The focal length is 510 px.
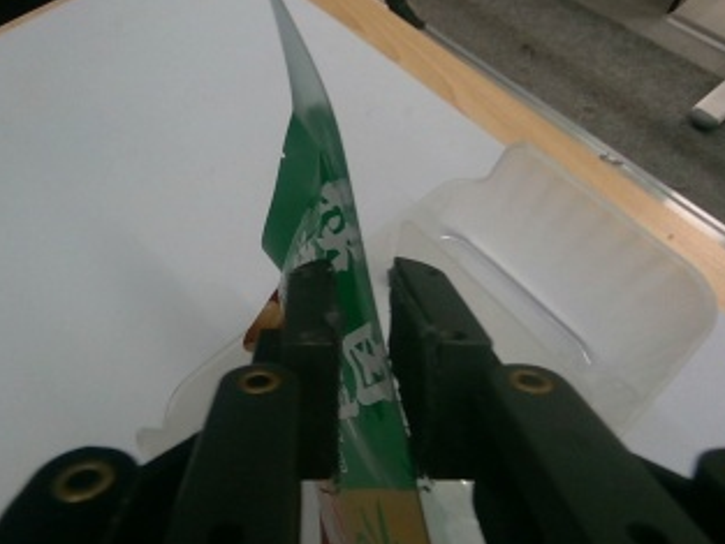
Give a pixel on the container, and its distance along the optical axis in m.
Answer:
(568,283), 0.305 m

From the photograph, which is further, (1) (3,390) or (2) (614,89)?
(2) (614,89)

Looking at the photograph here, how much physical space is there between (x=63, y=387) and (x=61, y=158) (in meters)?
0.181

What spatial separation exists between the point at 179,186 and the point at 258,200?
0.060 meters

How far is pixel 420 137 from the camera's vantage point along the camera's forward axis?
38.6cm

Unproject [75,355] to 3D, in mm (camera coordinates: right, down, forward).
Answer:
(-179, 52, 299)

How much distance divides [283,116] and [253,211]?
0.090 metres

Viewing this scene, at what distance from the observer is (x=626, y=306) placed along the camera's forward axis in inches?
11.06

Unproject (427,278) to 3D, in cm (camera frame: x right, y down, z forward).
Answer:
(1.3, 0.1, 10.3)

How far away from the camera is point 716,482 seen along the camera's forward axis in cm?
6.0

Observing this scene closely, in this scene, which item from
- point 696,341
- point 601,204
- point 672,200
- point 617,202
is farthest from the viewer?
point 672,200

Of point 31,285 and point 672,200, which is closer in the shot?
point 31,285

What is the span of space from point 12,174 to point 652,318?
1.408 ft

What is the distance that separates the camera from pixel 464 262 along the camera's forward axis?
336 millimetres

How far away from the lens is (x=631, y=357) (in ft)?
0.935

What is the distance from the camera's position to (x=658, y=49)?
135.8 centimetres

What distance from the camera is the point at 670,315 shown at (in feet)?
0.833

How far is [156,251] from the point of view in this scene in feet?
1.094
